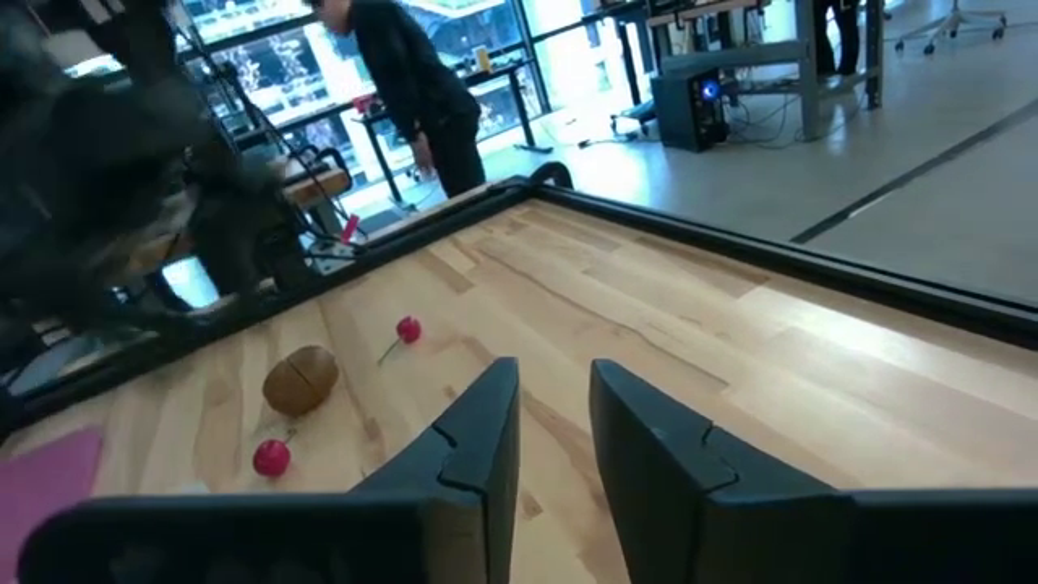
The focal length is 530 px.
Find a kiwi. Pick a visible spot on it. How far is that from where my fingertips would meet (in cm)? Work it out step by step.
Where the fingertips would meet: at (567, 382), depth ~ 10.9 cm
Kiwi: at (300, 378), depth ~ 45.9 cm
Forward = object depth - fingertip depth = 45.9 - 10.9 = 35.0 cm
Right of the fingertips ~ -19.8 cm
Down from the fingertips ~ 5.6 cm
Distance = sqrt(forward**2 + right**2 + down**2) = sqrt(35.0**2 + (-19.8)**2 + 5.6**2) = 40.6 cm
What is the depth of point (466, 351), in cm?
48.7
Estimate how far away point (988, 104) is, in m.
2.823
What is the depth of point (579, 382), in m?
0.398
